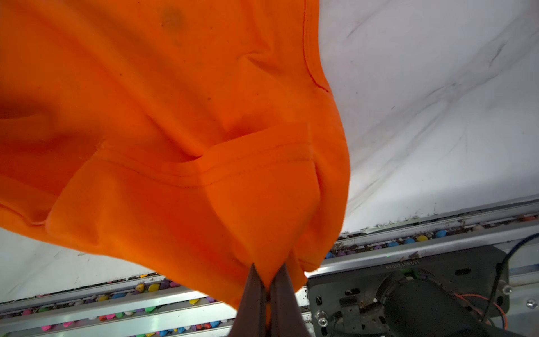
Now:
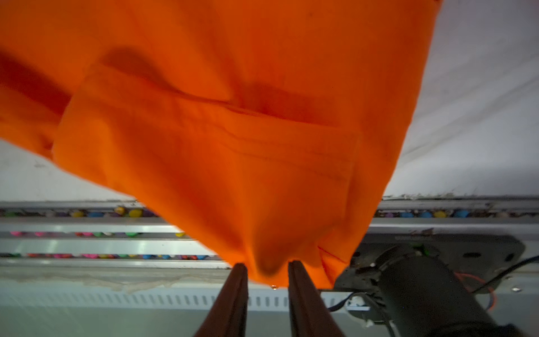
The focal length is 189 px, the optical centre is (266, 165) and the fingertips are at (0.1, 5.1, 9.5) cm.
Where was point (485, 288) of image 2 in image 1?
[493, 306]
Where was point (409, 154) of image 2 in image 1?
[366, 190]
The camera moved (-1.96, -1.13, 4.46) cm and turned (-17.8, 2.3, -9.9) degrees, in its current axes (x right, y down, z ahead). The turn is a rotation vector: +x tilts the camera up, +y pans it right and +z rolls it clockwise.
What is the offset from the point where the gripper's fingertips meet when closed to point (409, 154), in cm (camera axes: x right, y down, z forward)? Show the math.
Same point in image 1: (366, 190)
Lens distortion: small
Corrected for the turn = (366, 190) rotated by (17.8, -2.3, 9.9) degrees = (355, 147)
Shift in x = 355 - 409 = -54 px
Pixels from centre = 355 - 266 = 89 px
Depth = (focal length * move right - pixels from centre * move ahead) / shift = (189 * (-1.96) - 89 * 4.46) / (-54) = (-370.44 - 396.94) / (-54) = -767.38 / (-54) = 14.2 cm
Right of the camera = (x - centre x) * depth / focal length = (409 - 266) * 14.2 / 189 = 10.7 cm
Down from the camera = (y - centre y) * depth / focal length = (154 - 165) * 14.2 / 189 = -0.8 cm
Offset = (right, down, depth) - fingertips = (10.7, -0.8, 14.2) - (0.1, 5.1, 9.5) = (10.6, -5.9, 4.7) cm
Between the fingers? no
